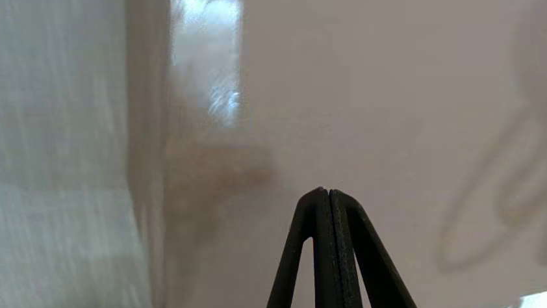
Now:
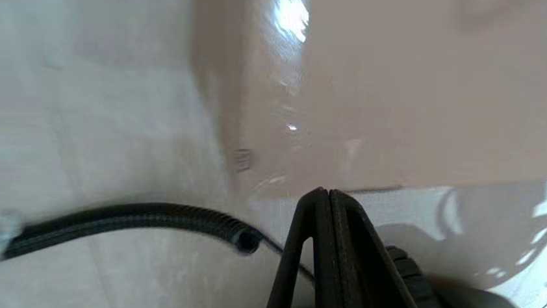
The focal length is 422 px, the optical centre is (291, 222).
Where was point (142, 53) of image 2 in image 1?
[74, 174]
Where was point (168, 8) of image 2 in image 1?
[101, 129]
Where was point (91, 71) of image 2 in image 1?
[16, 196]
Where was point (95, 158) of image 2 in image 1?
[22, 283]
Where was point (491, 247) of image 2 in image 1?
out of view
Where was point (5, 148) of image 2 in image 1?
out of view
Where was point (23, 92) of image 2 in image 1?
out of view
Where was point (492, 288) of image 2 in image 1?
out of view
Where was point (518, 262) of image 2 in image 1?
out of view
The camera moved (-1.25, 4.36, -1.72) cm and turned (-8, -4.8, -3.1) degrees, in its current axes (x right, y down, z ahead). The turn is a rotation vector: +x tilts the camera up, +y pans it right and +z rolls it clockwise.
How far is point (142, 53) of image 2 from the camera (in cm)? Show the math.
Match in image 1: (74, 174)
Lens distortion: small
With the camera's turn undone = (74, 174) rotated by (8, 4.8, 3.1) degrees = (116, 105)
Shift in y = 105 - 53 = 52 px
Pixels from centre = 105 - 222 = -117 px
Depth = (focal length * move down - pixels from centre * move ahead) / shift = (422 * 4.36 - (-117) * (-1.72)) / 52 = (1839.92 - 201.24) / 52 = 1638.68 / 52 = 31.5 cm
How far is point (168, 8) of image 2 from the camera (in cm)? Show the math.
Match in image 1: (101, 129)
Lens distortion: small
With the camera's turn undone = (101, 129) rotated by (8, 4.8, 3.1) degrees = (142, 60)
Shift in y = 60 - 8 = 52 px
Pixels from centre = 60 - 222 = -162 px
Depth = (focal length * move down - pixels from centre * move ahead) / shift = (422 * 4.36 - (-162) * (-1.72)) / 52 = (1839.92 - 278.64) / 52 = 1561.28 / 52 = 30.0 cm
